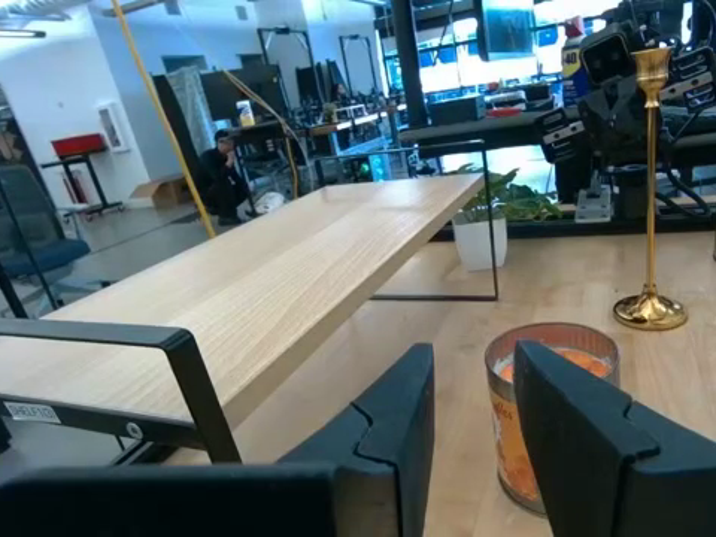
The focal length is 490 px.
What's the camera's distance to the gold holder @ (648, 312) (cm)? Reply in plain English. The gold holder sits about 45.1 cm away.
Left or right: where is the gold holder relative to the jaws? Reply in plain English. Confirmed: right.
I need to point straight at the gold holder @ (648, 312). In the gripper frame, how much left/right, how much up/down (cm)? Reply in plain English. Shift 19.8 cm to the right and 13.3 cm down.
